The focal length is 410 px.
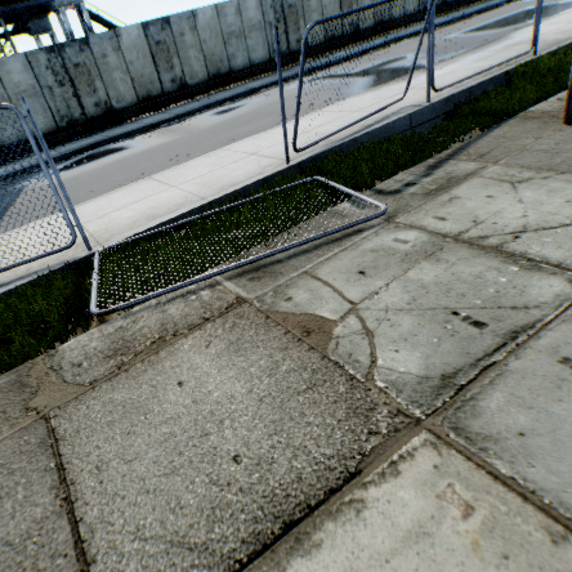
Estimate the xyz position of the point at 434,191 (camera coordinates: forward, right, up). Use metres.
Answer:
(5.36, 1.79, 1.17)

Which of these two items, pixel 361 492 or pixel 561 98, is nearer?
pixel 361 492

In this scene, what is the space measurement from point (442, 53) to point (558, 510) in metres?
17.0

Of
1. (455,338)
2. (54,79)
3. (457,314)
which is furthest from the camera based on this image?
(54,79)

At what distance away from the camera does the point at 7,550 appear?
87.8 inches

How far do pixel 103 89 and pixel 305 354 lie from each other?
59.0 feet

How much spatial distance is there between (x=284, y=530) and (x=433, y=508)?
0.76m

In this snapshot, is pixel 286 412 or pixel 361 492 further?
pixel 286 412

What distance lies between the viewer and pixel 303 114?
12.0 meters

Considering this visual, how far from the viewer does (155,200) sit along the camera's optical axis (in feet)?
24.0

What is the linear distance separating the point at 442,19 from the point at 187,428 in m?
28.4

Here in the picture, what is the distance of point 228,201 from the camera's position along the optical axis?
6.46m

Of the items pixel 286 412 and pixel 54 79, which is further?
pixel 54 79

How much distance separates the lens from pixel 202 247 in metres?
5.12

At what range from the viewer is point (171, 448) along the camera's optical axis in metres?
2.68

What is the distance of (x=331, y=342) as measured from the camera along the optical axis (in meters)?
3.33

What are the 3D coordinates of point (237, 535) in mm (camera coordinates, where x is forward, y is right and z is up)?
(2161, -267, -1322)

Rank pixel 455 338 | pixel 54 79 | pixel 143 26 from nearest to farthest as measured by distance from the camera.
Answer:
pixel 455 338 → pixel 54 79 → pixel 143 26

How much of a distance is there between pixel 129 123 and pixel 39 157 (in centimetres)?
1349

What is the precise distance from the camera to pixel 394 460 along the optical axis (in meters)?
2.41

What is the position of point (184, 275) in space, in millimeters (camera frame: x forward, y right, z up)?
(4945, -1264, 134)

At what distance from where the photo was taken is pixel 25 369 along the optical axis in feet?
12.1

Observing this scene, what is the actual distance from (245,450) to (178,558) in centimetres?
70
